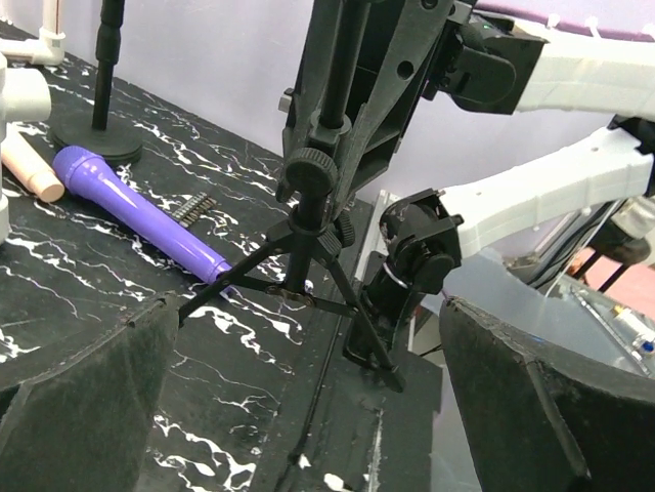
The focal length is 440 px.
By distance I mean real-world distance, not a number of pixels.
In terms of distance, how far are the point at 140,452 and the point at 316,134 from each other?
0.431ft

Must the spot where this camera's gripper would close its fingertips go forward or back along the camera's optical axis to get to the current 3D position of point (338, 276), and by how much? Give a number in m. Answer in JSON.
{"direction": "forward", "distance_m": 0.114}

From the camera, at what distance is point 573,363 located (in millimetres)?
88

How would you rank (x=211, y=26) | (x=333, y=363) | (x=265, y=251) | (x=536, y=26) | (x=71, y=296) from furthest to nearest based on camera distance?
(x=211, y=26) > (x=333, y=363) > (x=71, y=296) > (x=536, y=26) > (x=265, y=251)

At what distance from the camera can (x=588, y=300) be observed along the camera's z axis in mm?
781

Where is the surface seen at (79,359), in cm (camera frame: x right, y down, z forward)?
(-5.0, 2.3, 8.7)

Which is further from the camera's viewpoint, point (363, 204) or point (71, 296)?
point (363, 204)

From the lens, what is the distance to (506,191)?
445mm

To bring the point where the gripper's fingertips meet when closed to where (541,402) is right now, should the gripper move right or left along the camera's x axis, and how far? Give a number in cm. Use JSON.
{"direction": "right", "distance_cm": 4.8}

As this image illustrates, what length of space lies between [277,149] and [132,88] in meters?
0.255

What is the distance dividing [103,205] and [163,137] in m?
0.214

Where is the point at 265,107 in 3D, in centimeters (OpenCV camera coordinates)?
(-10.2, -22.8, 72.7)

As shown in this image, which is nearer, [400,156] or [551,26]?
[551,26]

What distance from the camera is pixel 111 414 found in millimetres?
100

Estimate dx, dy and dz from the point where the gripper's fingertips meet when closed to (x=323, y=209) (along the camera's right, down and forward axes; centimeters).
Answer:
(0.5, -3.7, 7.4)

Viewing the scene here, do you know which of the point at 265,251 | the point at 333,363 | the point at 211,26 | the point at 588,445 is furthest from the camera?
the point at 211,26

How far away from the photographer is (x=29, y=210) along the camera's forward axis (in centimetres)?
43.3

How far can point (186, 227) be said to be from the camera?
1.659 ft

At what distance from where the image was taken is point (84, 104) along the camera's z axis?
2.037ft

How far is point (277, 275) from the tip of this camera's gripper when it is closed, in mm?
367

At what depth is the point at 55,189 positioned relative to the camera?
0.445 m

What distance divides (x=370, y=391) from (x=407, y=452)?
6.6 cm

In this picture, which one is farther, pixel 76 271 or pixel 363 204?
pixel 363 204

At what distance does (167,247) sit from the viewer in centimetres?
44.7

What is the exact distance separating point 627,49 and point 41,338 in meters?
0.519

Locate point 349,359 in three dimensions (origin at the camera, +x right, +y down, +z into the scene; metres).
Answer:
(0.023, 0.118, 0.463)

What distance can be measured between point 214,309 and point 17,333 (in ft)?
0.541
